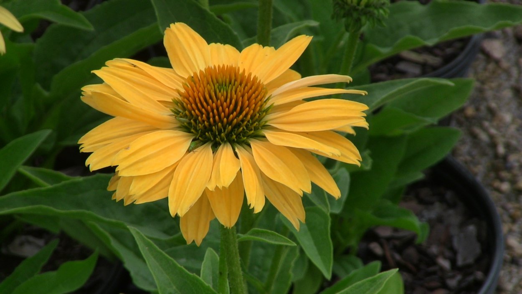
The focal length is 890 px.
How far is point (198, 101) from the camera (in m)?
0.312
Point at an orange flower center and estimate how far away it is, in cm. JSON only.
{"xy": [221, 105], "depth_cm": 31.9}
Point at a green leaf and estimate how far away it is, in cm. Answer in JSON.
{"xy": [395, 90], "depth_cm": 35.2}
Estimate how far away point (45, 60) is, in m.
0.489
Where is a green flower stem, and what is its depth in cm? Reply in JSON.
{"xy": [275, 264], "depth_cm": 37.8}
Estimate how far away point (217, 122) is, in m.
0.310
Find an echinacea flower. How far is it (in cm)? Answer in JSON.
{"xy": [219, 129], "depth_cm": 31.0}
